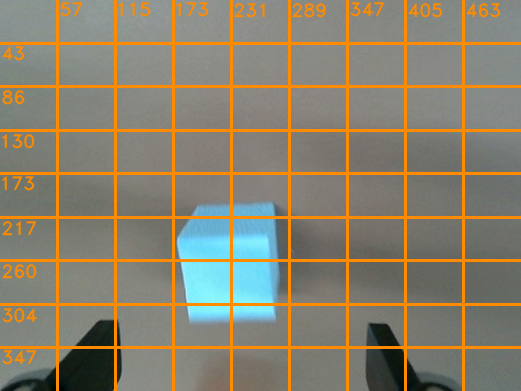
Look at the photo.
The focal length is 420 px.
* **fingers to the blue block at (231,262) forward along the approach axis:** 4 inches.
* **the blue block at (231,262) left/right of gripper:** Left.
